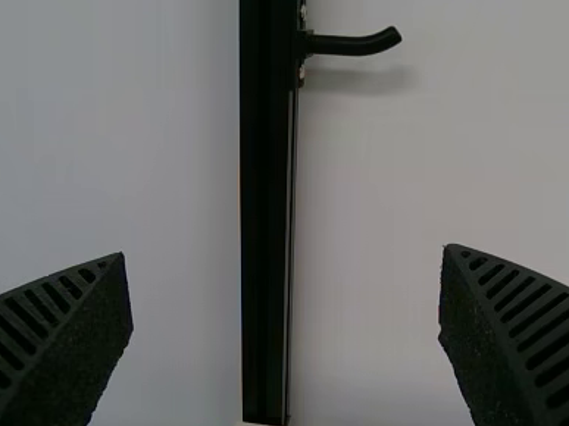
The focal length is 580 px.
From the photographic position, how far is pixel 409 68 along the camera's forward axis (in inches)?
19.04

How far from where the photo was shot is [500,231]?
51.0cm

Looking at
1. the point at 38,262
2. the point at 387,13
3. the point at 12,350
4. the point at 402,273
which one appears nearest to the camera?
the point at 12,350

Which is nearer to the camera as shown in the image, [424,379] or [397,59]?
[397,59]

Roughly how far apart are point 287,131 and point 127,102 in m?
0.16

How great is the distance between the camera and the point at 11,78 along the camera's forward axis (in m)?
0.54

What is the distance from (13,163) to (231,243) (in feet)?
0.73

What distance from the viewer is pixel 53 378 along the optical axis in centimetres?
9.8

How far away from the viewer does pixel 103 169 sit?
55.6 centimetres

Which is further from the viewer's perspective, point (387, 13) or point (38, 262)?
point (38, 262)

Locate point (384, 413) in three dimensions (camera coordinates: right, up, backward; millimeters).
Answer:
(105, -211, -588)

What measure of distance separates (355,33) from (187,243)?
0.25 metres

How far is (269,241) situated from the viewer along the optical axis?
496 millimetres

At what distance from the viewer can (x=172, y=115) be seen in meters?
0.53

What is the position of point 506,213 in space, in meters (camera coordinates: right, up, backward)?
(0.201, 0.000, -0.505)

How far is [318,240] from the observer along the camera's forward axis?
1.784 feet

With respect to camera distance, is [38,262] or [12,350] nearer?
[12,350]

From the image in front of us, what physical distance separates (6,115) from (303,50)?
28.9 centimetres

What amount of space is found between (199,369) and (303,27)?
1.186ft

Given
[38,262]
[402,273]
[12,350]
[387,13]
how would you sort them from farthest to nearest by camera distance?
[38,262] → [402,273] → [387,13] → [12,350]

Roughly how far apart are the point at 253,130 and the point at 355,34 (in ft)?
0.39

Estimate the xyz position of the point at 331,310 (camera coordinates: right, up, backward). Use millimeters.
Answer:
(47, -97, -563)

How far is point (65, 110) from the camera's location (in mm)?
544
